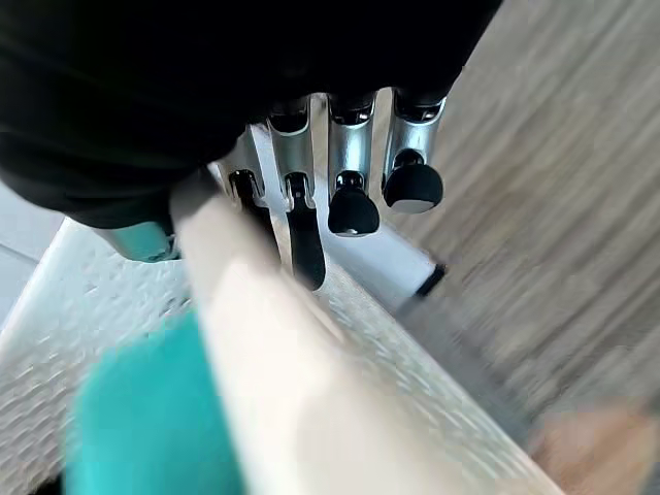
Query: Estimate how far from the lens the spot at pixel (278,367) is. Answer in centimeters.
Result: approximately 8.0 cm
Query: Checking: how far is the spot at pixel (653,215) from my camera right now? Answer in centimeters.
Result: approximately 66.9 cm
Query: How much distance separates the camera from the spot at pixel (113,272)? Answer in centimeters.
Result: approximately 18.5 cm
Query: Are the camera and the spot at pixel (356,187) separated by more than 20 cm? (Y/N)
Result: N
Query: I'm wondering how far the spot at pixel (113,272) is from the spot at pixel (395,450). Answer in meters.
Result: approximately 0.175 m
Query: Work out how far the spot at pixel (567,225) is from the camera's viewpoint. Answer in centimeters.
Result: approximately 80.8 cm
